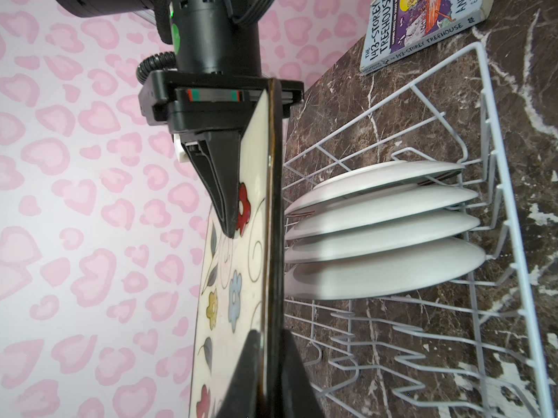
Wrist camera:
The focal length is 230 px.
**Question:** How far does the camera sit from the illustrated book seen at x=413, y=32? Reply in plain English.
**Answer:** The camera sees the illustrated book seen at x=413, y=32 at a depth of 386 mm.

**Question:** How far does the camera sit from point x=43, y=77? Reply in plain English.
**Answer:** The camera sees point x=43, y=77 at a depth of 459 mm.

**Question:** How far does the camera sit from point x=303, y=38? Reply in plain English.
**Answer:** The camera sees point x=303, y=38 at a depth of 630 mm.

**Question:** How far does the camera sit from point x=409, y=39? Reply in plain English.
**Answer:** The camera sees point x=409, y=39 at a depth of 390 mm.

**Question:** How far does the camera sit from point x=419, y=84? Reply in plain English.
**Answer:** The camera sees point x=419, y=84 at a depth of 378 mm.

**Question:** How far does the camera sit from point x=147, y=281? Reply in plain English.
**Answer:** The camera sees point x=147, y=281 at a depth of 486 mm.

